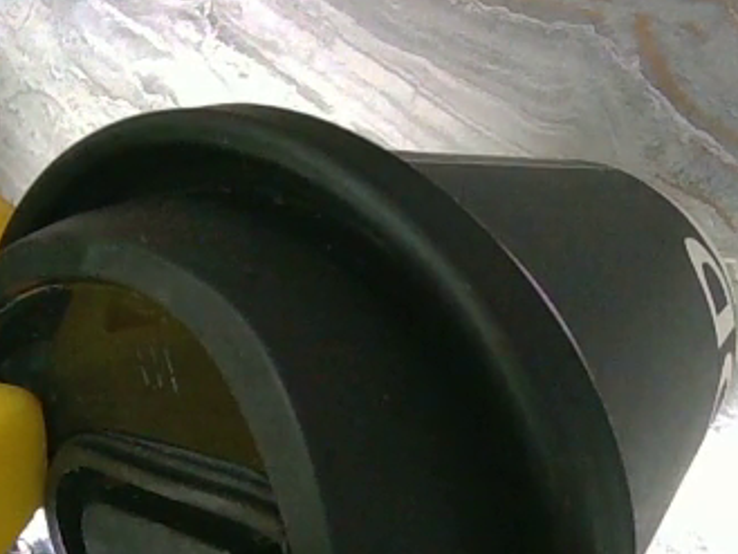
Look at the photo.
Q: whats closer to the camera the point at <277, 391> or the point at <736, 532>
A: The point at <277, 391>
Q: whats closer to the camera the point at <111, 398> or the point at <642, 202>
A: The point at <111, 398>
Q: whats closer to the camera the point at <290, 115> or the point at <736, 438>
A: The point at <290, 115>
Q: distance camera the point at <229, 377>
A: Around 7.0 cm
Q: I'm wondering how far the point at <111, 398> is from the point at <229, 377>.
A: Around 2.6 cm
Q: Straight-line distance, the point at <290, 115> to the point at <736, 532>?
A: Around 13.7 cm
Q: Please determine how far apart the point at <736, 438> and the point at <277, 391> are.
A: Around 13.2 cm
